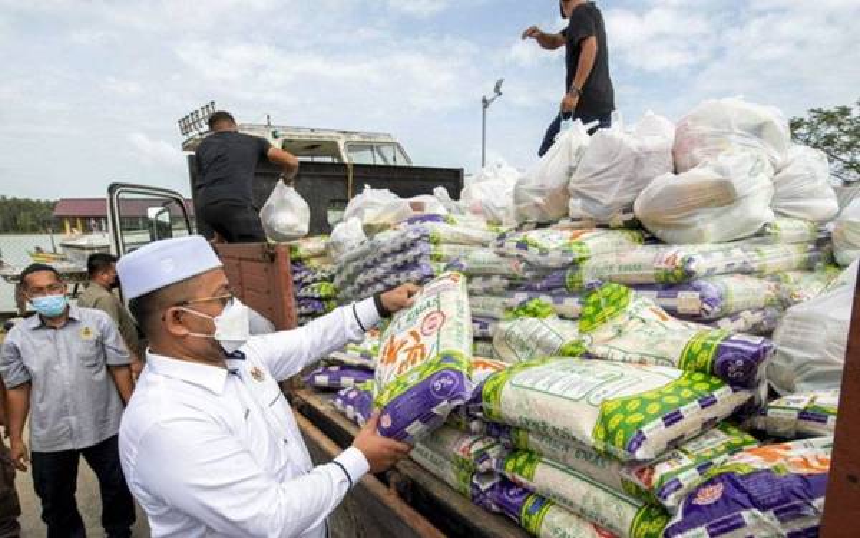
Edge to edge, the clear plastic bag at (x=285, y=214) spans 0.29 meters.
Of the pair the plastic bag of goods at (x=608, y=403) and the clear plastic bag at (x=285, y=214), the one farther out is the clear plastic bag.
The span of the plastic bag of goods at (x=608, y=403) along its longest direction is 0.55 meters.
